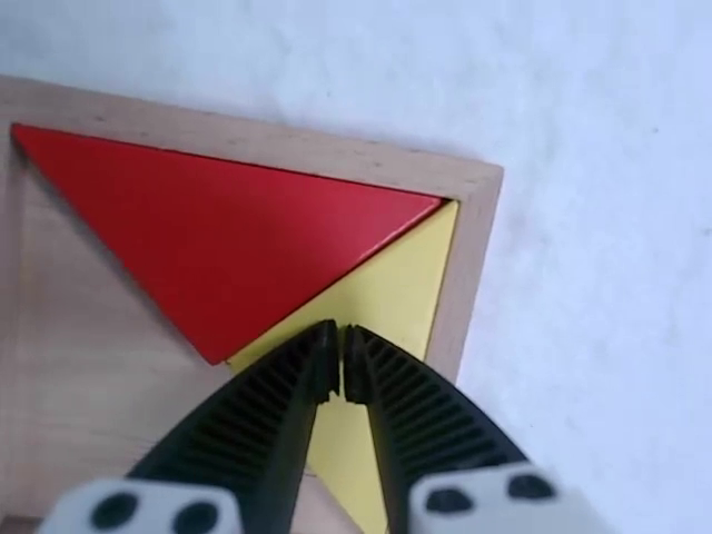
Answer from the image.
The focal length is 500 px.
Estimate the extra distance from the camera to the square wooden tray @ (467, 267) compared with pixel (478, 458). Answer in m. 0.045 metres
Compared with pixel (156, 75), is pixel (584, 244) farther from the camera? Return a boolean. true
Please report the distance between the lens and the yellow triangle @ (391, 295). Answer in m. 0.129 metres
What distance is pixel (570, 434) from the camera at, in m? 0.147 metres
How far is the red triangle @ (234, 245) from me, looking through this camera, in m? 0.121 metres
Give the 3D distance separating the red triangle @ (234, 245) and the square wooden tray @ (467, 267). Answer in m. 0.059 metres
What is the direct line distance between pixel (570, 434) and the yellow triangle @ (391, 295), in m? 0.069 metres
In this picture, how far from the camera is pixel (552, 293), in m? 0.138 metres
